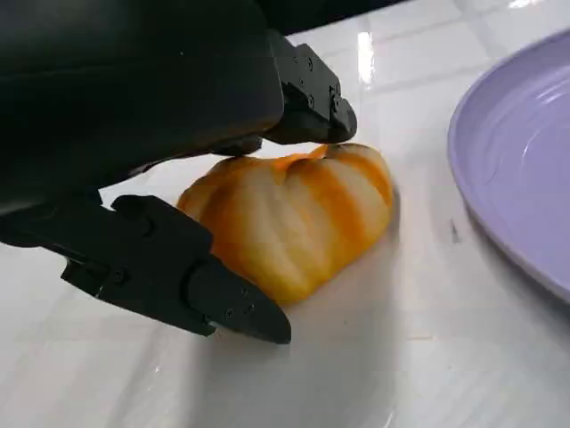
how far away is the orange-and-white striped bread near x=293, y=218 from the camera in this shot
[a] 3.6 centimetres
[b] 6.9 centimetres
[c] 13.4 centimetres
c
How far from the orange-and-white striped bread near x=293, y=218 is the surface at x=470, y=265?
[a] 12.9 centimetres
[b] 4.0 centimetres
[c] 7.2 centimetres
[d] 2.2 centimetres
c
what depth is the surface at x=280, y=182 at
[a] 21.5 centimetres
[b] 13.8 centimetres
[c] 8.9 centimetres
b
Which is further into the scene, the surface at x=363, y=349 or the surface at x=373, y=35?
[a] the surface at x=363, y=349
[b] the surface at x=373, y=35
b
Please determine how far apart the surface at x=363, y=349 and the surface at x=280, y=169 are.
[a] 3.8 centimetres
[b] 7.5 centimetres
b
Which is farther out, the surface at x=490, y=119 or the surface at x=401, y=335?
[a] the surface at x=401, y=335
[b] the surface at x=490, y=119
b
